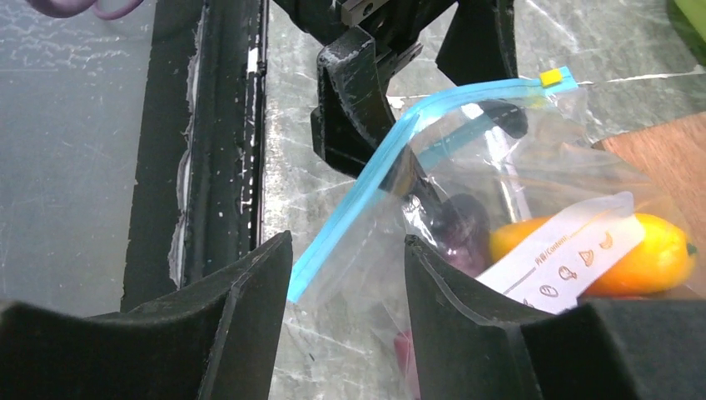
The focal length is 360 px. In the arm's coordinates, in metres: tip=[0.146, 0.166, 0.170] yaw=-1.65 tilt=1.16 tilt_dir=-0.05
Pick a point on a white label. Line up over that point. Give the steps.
White label: at (562, 257)
Where the gripper would land: (367, 275)
Gap right in the image ≈ 0.108 m
Gap up in the image ≈ 0.001 m
Image right, in the arm's axes = (cos(yaw), sin(yaw)) = (cos(-1.65), sin(-1.65)) = (-0.079, -0.997)
Image up, in the arm's axes = (-sin(yaw), cos(yaw)) = (0.997, -0.079)
Move = gap right · image right + gap up · image up = 0.108 · (-0.079, -0.997) + 0.001 · (0.997, -0.079) = (-0.008, -0.108) m
New position = tip + move = (0.146, 0.166) + (-0.008, -0.108) = (0.138, 0.058) m
Length of the move = √((-0.008)² + (-0.108)²) = 0.108 m
Lined up to begin with (within 0.02 m)? 0.108 ≥ 0.02, so no
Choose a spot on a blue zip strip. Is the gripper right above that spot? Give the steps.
Blue zip strip: at (425, 112)
Where the gripper would land: (367, 275)
Gap right in the image ≈ 0.035 m
Gap up in the image ≈ 0.057 m
Image right, in the arm's axes = (cos(yaw), sin(yaw)) = (cos(-1.65), sin(-1.65)) = (-0.079, -0.997)
Image up, in the arm's axes = (-sin(yaw), cos(yaw)) = (0.997, -0.079)
Move = gap right · image right + gap up · image up = 0.035 · (-0.079, -0.997) + 0.057 · (0.997, -0.079) = (0.054, -0.039) m
New position = tip + move = (0.146, 0.166) + (0.054, -0.039) = (0.200, 0.127) m
Length of the move = √(0.054² + (-0.039)²) = 0.067 m
Lined up (within 0.02 m)? 0.067 ≥ 0.02, so no
